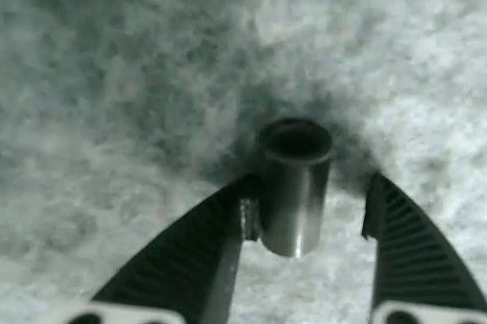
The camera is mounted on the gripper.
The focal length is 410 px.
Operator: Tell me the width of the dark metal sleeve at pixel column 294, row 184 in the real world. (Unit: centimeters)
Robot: 1.7 cm
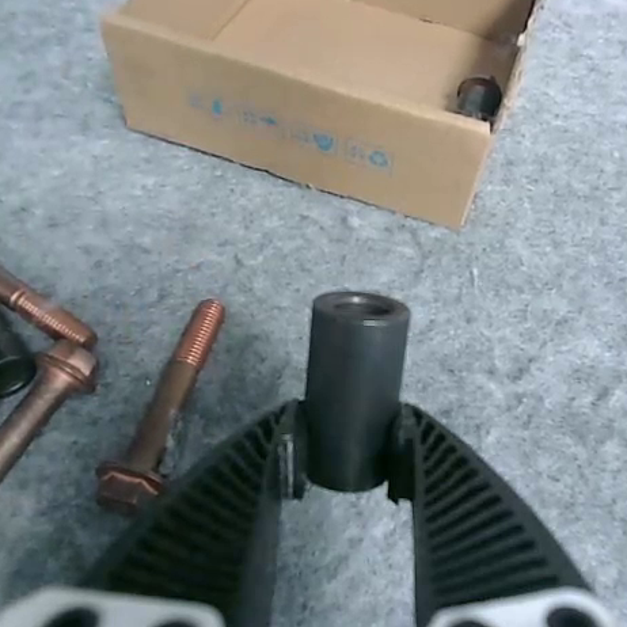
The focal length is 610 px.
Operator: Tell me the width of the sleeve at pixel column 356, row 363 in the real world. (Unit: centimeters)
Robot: 1.8 cm
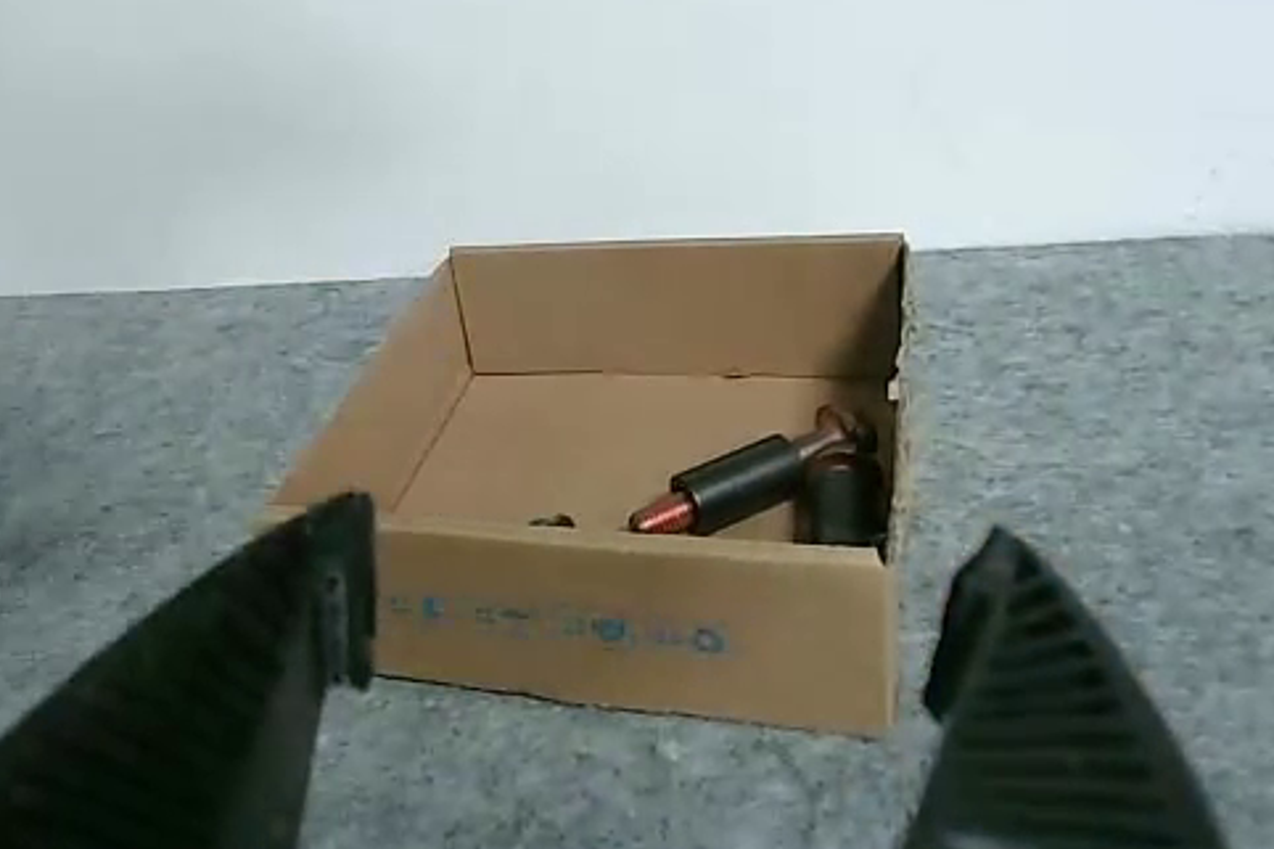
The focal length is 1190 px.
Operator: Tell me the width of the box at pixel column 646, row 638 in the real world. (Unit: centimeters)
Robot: 16.6 cm
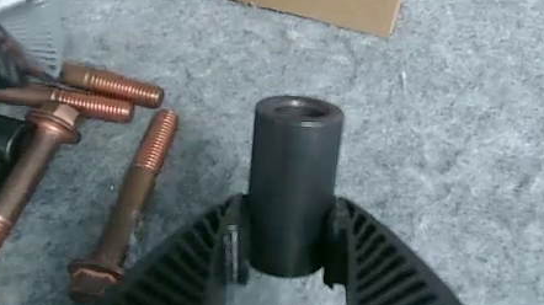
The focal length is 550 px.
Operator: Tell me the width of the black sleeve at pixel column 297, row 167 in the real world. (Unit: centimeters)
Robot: 1.7 cm
